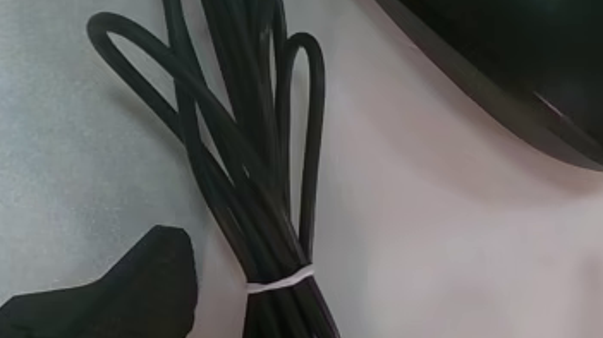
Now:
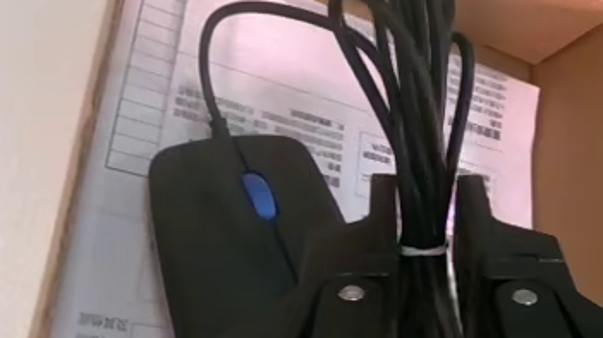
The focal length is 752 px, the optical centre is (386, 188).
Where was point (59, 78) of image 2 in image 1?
out of view
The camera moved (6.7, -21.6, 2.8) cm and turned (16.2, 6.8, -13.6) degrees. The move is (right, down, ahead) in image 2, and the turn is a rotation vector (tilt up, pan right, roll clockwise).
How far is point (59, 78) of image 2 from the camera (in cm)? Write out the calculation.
Match in image 1: out of view, so can't triangulate
Depth ≈ 22.1 cm
